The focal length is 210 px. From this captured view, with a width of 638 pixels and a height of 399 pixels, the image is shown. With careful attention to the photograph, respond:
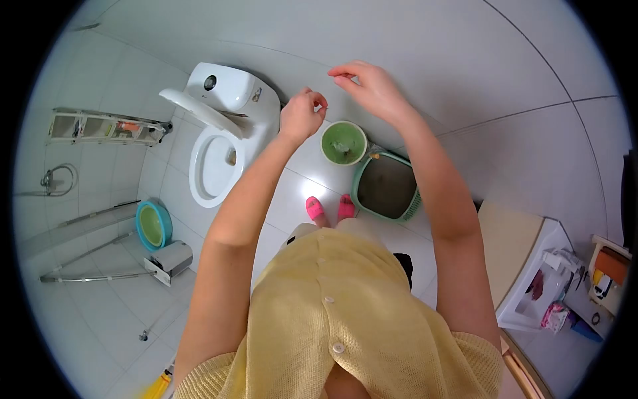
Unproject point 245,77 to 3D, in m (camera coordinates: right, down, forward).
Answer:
(-0.297, -0.461, 0.620)

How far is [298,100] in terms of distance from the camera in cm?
33.3

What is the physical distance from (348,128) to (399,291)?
0.903 metres

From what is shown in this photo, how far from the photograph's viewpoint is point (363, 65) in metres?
0.255

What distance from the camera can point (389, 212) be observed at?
1.217 metres

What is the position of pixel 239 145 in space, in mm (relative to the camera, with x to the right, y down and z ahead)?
(-432, -285, 944)

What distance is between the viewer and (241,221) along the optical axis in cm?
27.1

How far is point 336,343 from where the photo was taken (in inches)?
6.80

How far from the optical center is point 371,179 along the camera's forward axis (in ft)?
4.105

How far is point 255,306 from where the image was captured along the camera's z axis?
214mm

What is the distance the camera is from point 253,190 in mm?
283

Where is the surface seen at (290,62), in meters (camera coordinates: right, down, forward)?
(-0.179, -0.724, 0.878)

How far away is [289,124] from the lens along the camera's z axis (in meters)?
0.333
